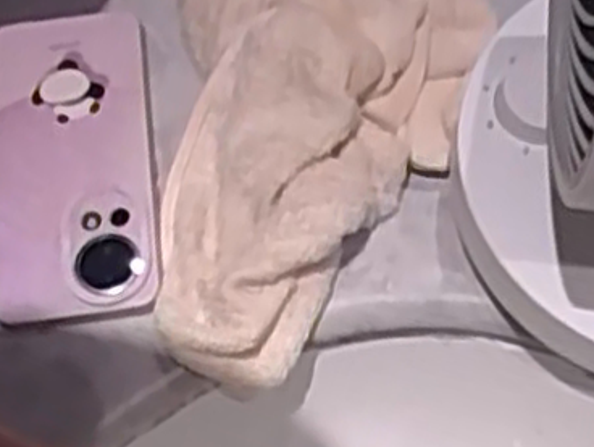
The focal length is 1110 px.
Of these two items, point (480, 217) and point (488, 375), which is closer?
point (480, 217)

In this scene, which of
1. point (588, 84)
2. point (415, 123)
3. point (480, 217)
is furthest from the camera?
point (415, 123)

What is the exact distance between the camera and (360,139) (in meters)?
0.51

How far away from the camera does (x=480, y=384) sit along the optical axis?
53.6cm

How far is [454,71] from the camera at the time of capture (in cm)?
53.9

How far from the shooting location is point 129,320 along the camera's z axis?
509mm

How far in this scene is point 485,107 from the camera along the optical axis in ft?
1.62

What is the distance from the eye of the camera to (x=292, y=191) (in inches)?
19.24

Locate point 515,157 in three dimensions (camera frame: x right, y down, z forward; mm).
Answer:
(96, -29, 485)

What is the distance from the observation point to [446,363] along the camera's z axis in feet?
1.76

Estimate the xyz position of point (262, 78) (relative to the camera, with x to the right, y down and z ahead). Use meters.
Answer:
(-0.016, -0.066, 0.509)

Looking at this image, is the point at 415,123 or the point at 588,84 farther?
the point at 415,123

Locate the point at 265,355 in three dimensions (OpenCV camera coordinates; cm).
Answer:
(-1.4, 5.8, 49.1)

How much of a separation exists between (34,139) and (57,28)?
0.06 m

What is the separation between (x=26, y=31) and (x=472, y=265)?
0.26 m

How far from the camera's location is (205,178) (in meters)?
0.54

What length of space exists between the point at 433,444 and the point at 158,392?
147 mm

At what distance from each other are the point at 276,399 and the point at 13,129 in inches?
7.23

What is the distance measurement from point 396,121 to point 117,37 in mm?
147

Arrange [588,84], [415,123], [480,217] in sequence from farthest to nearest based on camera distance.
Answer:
[415,123] > [480,217] > [588,84]

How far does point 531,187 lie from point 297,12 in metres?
0.14

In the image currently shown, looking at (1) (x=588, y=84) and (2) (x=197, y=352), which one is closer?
(1) (x=588, y=84)

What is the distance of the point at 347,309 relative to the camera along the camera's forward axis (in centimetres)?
51.4
